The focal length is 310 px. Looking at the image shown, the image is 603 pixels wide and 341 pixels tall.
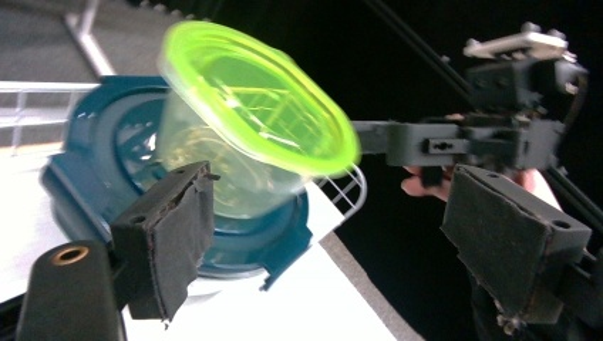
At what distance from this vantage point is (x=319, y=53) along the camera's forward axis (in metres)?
1.266

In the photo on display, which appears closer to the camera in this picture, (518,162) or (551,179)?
(518,162)

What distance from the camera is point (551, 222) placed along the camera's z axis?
0.210ft

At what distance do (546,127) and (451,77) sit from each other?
91.4cm

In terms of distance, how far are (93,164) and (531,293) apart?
17.0cm

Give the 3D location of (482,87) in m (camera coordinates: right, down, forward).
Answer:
(0.132, -0.061, 0.223)

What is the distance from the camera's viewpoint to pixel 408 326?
4.564ft

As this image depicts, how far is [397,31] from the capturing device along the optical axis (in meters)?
1.066

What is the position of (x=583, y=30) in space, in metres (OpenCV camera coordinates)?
(0.750, -0.374, 0.818)

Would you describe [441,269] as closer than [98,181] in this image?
No

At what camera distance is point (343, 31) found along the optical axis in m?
1.188

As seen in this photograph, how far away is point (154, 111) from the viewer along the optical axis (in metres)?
0.192

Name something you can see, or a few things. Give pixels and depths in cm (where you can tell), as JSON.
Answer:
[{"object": "blue-lidded container", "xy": [91, 149], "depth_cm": 14.9}, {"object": "green-lidded tub", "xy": [256, 121]}]

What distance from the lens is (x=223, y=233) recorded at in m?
0.164

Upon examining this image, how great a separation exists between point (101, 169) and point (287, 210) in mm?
107

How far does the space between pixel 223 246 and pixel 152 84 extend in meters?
0.122

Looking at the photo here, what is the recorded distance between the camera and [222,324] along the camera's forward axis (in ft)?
1.268

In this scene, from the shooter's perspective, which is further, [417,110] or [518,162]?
[417,110]
